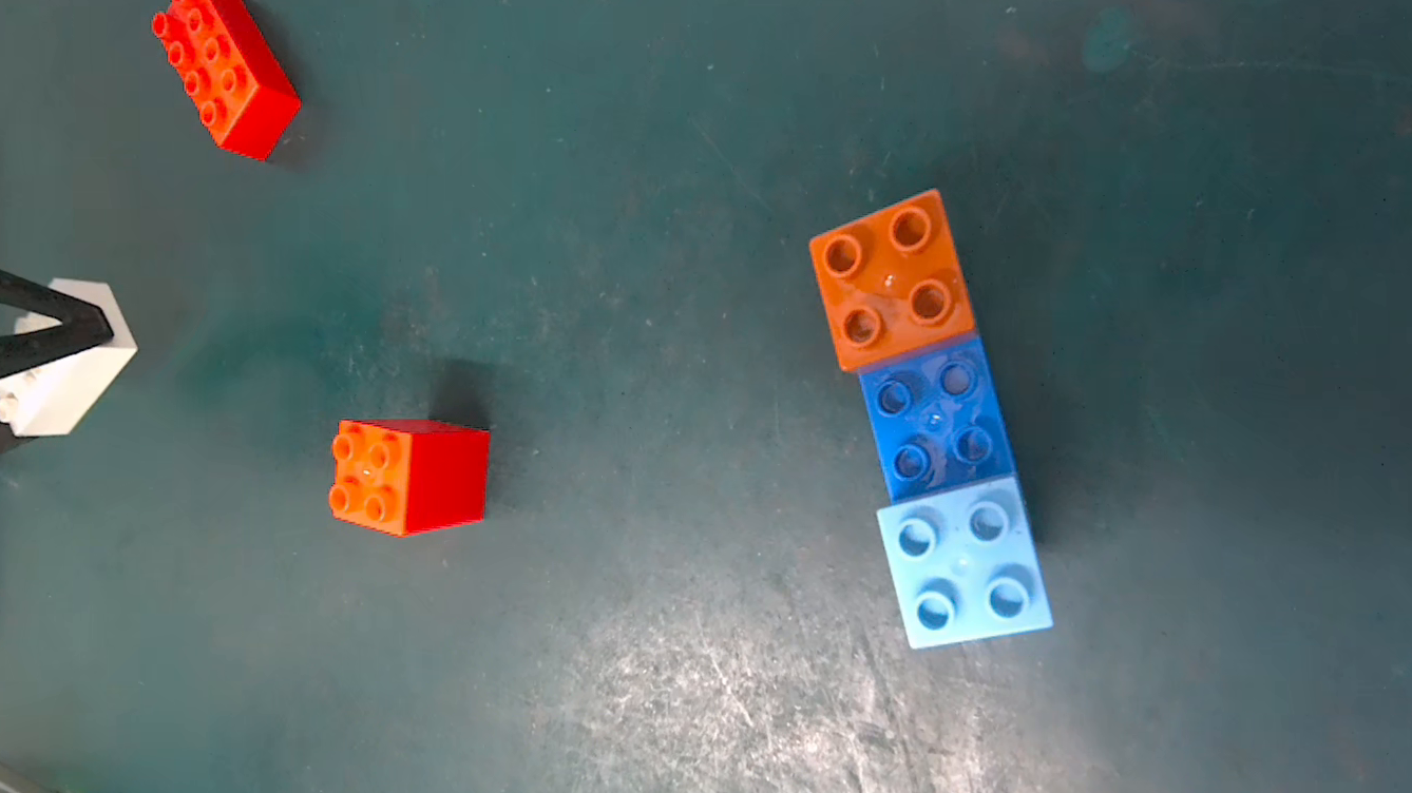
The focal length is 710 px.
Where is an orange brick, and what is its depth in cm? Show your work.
Position in the image: (888, 270)
Edges: (868, 216), (913, 350)
Span in pixels = √((913 - 868)² + (350 - 216)²) = 141 px
Physical span ≈ 3.2 cm
Distance from the camera = focal length · physical span / span in pixels = 710 · 3.2 / 141 = 16.1 cm
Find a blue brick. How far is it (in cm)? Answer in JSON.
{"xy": [958, 538], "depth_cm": 16.4}
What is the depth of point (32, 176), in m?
0.382
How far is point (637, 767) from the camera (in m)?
0.245
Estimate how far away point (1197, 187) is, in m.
0.176
